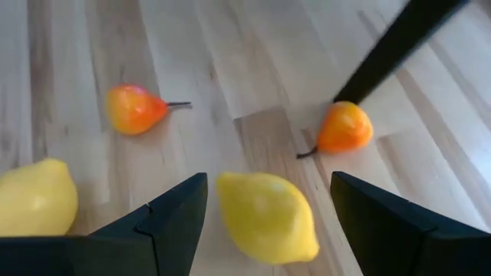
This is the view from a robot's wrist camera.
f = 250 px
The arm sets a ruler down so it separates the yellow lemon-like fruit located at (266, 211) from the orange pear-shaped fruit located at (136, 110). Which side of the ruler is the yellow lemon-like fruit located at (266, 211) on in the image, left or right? Right
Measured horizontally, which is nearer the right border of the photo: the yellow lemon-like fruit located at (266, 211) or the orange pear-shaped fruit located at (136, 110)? The yellow lemon-like fruit
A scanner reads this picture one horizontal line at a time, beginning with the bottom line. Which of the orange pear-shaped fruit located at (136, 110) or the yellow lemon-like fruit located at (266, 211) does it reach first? The yellow lemon-like fruit
